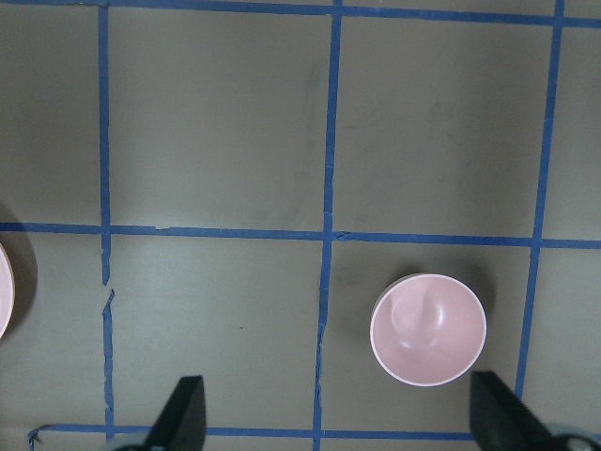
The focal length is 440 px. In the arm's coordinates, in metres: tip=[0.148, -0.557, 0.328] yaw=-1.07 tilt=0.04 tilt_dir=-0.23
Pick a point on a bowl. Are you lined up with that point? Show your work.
Bowl: pixel (428, 319)
Going straight down, the gripper lands at: (307, 258)
Gap right in the picture ≈ 0.136 m
Gap up in the picture ≈ -0.074 m
Picture right, in the arm's axes = (cos(yaw), sin(yaw)) = (cos(-1.07), sin(-1.07)) = (0.480, -0.877)
Picture up, in the arm's axes = (-sin(yaw), cos(yaw)) = (0.877, 0.480)
Move = gap right × picture right + gap up × picture up = 0.136 × (0.480, -0.877) + (-0.074) × (0.877, 0.480) = (0.000, -0.155) m
Goal = tip + move = (0.148, -0.557) + (0.000, -0.155) = (0.148, -0.712) m
Distance to move = √(0.000² + (-0.155)²) = 0.155 m
Lined up (within 0.02 m)? 0.155 ≥ 0.02, so no
